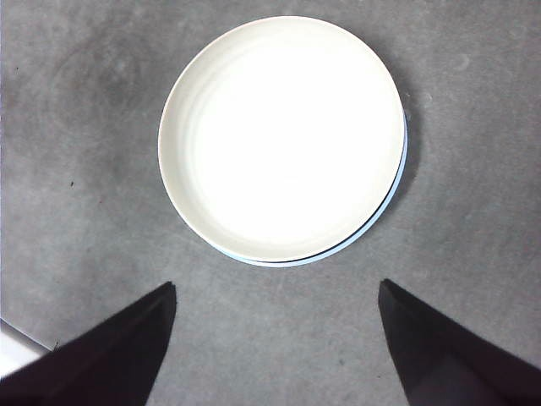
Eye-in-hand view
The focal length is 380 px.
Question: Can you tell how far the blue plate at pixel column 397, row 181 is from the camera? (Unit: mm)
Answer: Depth: 289mm.

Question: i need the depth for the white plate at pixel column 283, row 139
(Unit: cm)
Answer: The depth is 34.1cm.

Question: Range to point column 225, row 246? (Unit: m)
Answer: Roughly 0.312m.

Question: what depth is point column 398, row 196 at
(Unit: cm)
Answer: The camera is 30.8cm from point column 398, row 196.

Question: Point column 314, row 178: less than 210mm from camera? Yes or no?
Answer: no

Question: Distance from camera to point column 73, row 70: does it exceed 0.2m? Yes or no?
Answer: yes

